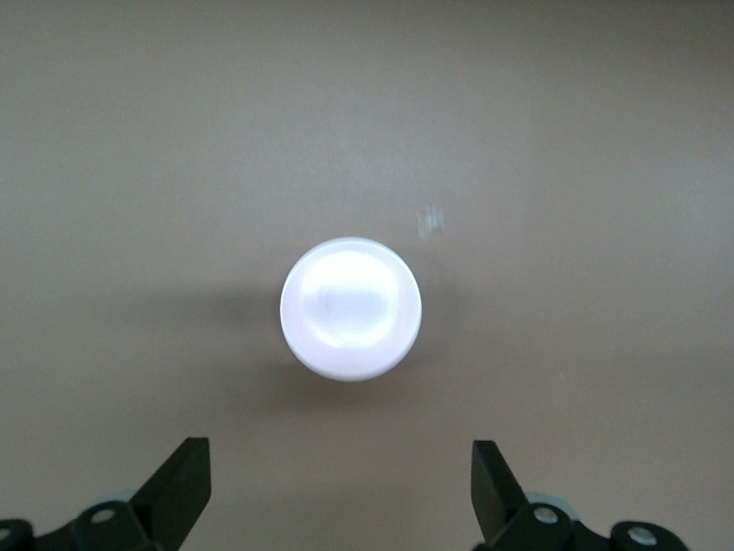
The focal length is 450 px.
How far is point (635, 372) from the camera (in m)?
0.460
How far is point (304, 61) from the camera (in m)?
0.390
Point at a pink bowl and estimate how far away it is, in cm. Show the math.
Pixel: (350, 308)
Endpoints: (279, 309), (421, 309)
Size in the image = 421 − 279 = 142 px
Actual size ≈ 13.2 cm
Distance from the camera = focal length × actual size ÷ size in the image = 450 × 13.2 ÷ 142 = 41.8 cm
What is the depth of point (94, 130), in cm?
38.3
